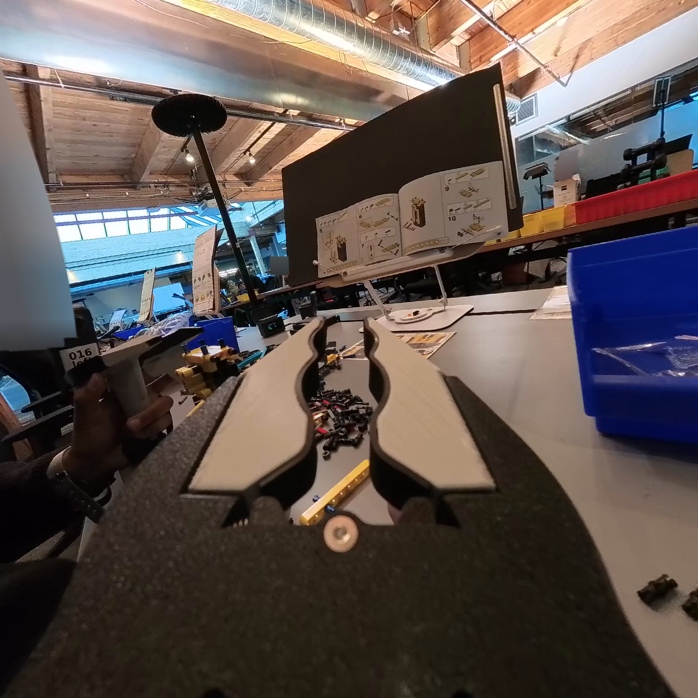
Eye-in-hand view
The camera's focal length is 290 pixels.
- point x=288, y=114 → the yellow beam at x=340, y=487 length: 5.7 meters
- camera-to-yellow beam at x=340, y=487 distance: 0.2 meters
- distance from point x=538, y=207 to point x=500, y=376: 5.6 meters
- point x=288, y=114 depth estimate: 4.5 meters
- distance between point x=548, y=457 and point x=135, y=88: 4.9 meters
